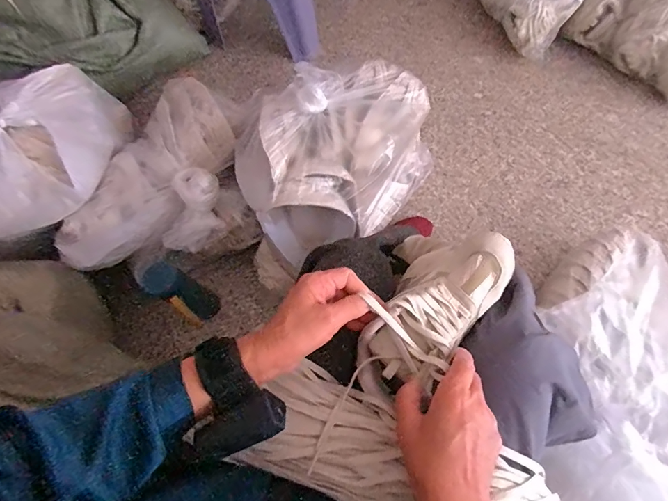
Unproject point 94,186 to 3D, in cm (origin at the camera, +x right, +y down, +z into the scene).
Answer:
(-45.4, -12.3, 78.1)

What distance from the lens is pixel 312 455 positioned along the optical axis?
0.368m

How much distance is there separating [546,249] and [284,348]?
75.7 centimetres

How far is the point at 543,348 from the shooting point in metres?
0.375

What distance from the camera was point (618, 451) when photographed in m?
0.510

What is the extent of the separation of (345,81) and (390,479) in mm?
668

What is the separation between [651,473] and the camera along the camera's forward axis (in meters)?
0.475

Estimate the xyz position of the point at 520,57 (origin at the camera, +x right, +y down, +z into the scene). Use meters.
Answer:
(0.538, -0.553, 1.064)

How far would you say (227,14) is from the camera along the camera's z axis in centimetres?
116.4

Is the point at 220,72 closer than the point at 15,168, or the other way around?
the point at 15,168

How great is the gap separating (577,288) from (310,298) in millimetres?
595

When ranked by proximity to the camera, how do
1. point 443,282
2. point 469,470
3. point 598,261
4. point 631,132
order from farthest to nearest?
point 631,132, point 598,261, point 443,282, point 469,470

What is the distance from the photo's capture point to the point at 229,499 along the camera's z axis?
1.094ft

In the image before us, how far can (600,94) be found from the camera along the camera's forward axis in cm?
100.5

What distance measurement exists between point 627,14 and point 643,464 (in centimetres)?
107.2

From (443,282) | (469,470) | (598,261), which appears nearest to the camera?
(469,470)

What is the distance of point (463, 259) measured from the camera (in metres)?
0.410

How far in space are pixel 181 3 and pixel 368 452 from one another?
1.221m

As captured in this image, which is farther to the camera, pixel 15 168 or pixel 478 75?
pixel 478 75

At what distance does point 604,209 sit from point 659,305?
323mm

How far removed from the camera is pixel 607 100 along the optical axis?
39.28 inches

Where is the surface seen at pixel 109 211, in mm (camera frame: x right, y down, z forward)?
(-417, -74, 763)

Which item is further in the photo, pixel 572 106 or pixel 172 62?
pixel 172 62
